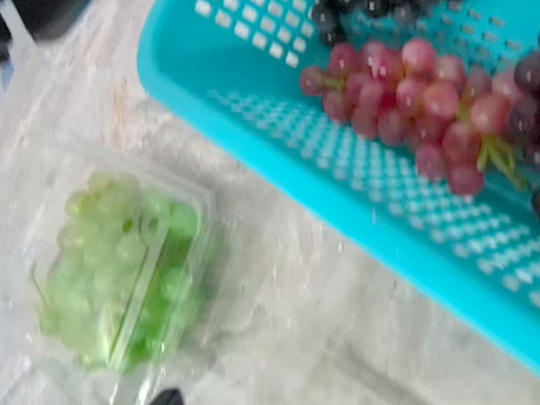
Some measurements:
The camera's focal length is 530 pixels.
(1) From where the camera is, is the spot at column 252, row 0 the more distant one compared to the spot at column 80, row 272? (Y/N)
Solution: N
(2) For this image, is the spot at column 409, row 208 less than 50 cm away from the camera? (Y/N)
Solution: Y
(3) Compute the depth difference, the spot at column 302, row 364 minus the spot at column 518, row 329. (Unit: cm) Roughly is fine. Reply in plain English.
Solution: It's 18 cm farther away.
(4) Can you see whether the spot at column 157, row 43 or the spot at column 48, row 255 is farther from the camera? Reply in plain English.
Solution: The spot at column 48, row 255 is the farther one.
(5) Say how far the spot at column 80, row 272 is from the spot at column 409, row 208. (Unit: cm) Roughly is fine. Reply in plain English.
Solution: It comes to 25 cm.
